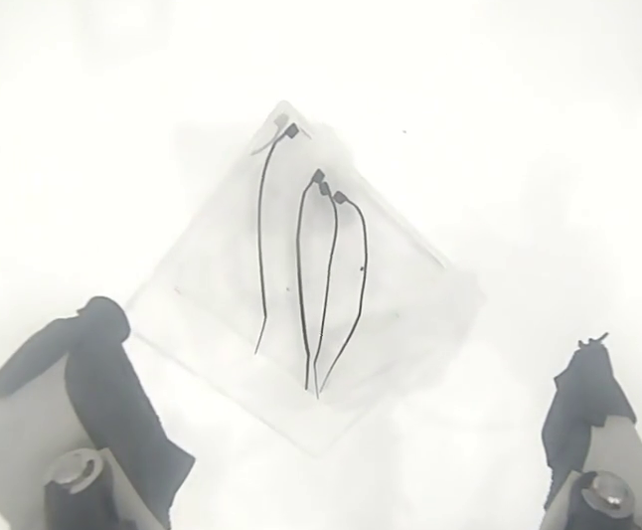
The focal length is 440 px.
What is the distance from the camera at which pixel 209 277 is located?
197 mm

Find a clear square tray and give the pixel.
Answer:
(424, 290)

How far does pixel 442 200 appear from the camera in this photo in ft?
0.614

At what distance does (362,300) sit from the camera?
198mm

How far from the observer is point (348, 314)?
0.655ft

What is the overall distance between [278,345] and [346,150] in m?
0.089

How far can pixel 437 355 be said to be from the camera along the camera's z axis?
8.03 inches

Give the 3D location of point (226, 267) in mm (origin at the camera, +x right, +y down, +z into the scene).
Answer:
(-40, 3, 196)

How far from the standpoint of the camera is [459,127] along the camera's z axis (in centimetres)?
18.1

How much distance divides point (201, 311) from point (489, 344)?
0.134 m

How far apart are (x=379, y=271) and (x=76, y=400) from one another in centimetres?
13.1

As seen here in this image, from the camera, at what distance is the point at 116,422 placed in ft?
0.309

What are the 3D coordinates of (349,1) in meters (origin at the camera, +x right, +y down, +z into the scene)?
(0.011, -0.090, 0.173)

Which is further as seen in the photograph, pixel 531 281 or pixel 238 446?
pixel 238 446

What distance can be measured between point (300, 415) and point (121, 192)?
0.125m

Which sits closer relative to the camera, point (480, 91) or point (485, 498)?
point (480, 91)

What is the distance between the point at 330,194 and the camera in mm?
188

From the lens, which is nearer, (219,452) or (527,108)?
(527,108)
